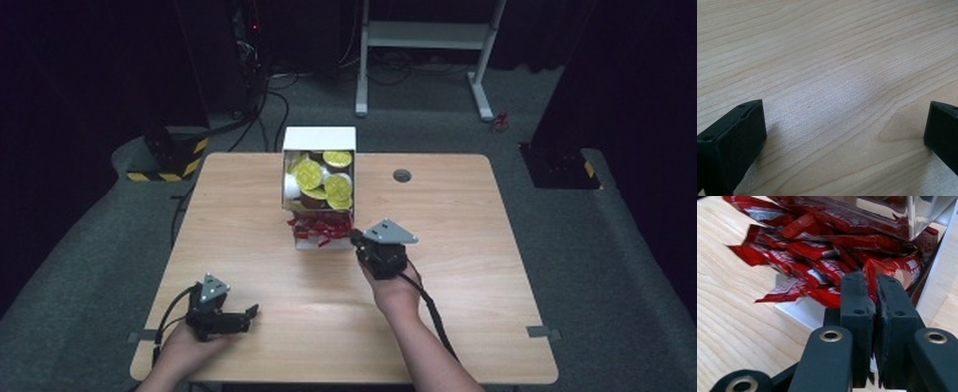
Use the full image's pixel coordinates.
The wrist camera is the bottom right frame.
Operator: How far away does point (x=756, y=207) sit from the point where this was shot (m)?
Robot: 0.180 meters
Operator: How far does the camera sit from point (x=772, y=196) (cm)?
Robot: 17.0 centimeters
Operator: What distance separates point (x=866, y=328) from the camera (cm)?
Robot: 8.0 centimeters
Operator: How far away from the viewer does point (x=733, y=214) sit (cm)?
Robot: 41.8 centimeters
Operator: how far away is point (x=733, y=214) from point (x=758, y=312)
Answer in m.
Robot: 0.217 meters
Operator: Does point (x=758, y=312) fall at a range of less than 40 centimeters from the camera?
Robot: yes
